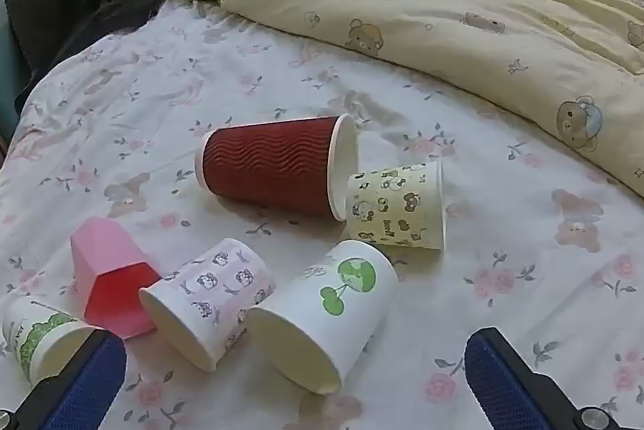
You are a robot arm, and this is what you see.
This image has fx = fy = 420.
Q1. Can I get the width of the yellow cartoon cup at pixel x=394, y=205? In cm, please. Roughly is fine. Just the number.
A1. 7

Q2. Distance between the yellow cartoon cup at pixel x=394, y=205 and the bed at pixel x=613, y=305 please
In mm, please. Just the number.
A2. 183

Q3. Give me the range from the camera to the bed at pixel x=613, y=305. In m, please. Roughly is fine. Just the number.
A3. 0.23

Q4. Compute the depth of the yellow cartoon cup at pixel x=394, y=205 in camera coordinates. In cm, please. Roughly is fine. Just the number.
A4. 28

